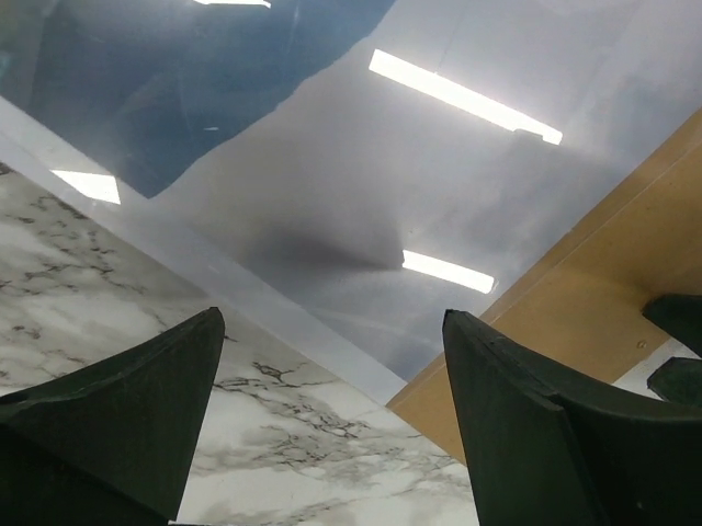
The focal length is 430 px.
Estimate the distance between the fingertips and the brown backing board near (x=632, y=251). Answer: roughly 14.7 cm
